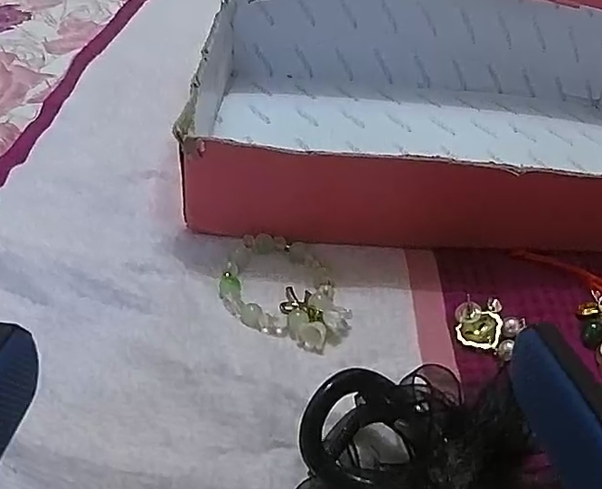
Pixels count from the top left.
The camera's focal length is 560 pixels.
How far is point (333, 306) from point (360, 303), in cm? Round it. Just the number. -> 1
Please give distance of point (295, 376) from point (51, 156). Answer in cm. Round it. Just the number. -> 17
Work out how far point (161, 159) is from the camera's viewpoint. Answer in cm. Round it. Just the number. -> 26
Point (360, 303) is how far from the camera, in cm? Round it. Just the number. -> 21
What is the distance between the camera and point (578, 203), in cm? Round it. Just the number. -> 21
